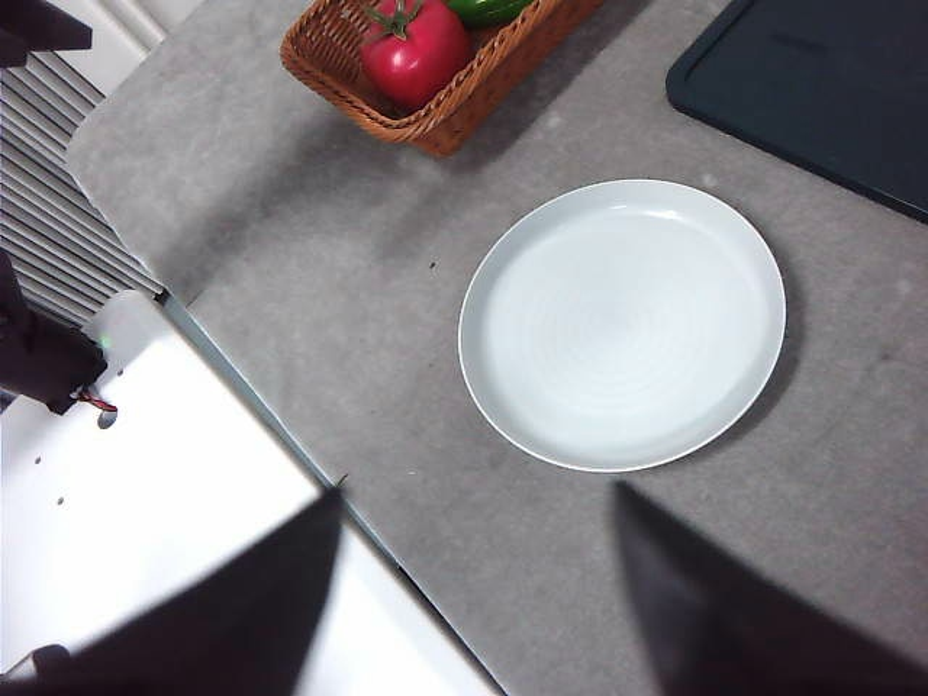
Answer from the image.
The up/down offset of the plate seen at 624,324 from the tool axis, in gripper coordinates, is 5.6 centimetres down.
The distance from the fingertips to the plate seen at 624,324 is 28.3 centimetres.
